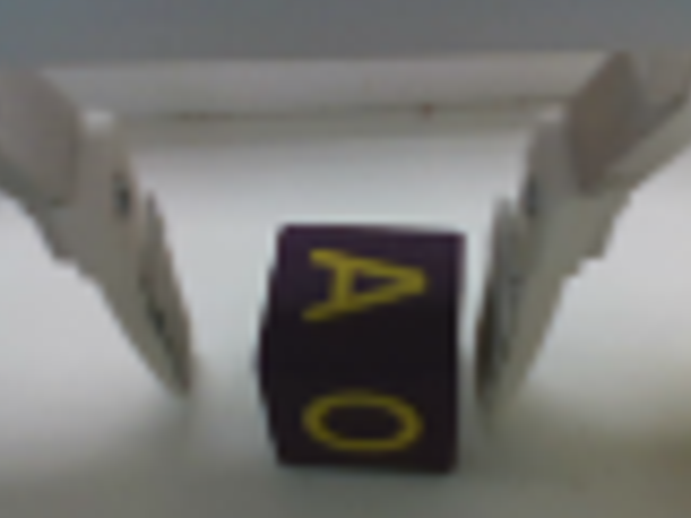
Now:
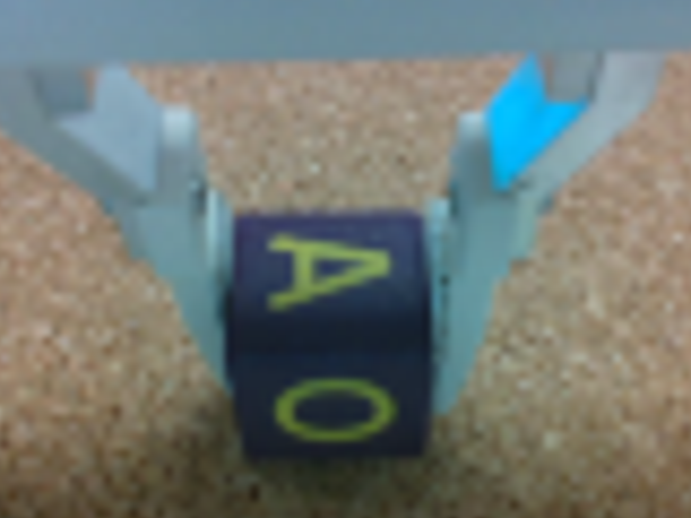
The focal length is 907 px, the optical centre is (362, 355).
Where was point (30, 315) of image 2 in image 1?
out of view
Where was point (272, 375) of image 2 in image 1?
moved
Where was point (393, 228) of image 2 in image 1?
moved
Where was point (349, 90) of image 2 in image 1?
out of view
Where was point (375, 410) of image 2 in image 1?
moved
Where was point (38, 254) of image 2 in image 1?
out of view
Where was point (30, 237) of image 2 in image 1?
out of view
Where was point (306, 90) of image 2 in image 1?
out of view
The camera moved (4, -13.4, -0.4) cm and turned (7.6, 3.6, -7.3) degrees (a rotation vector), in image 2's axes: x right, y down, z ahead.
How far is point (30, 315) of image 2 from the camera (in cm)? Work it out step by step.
Match in image 1: out of view, so can't triangulate
Depth ≈ 19.9 cm
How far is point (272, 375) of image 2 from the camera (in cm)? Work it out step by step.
Match in image 1: it moved, so can't triangulate
Depth ≈ 16.3 cm
